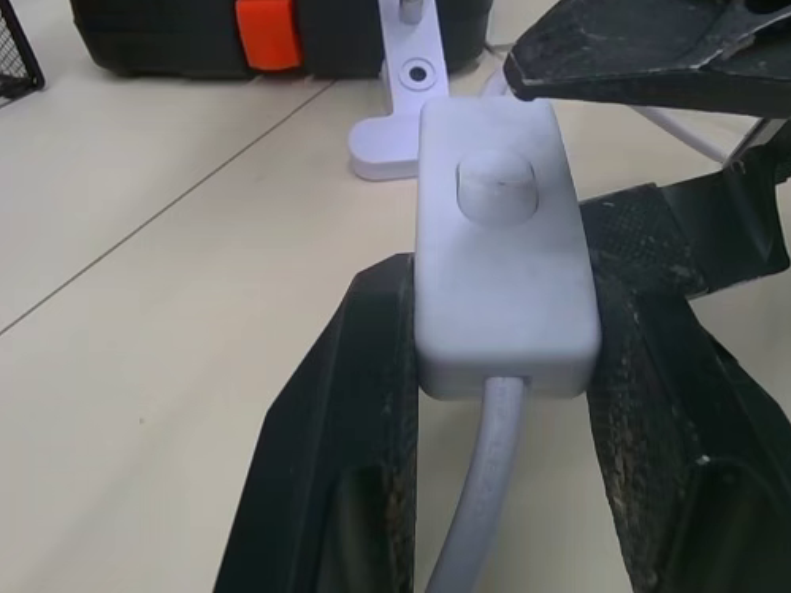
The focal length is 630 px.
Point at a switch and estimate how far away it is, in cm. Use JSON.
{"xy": [504, 248], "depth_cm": 8.5}
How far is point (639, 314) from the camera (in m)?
0.072
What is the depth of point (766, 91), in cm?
6.6
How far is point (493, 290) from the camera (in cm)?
7.9
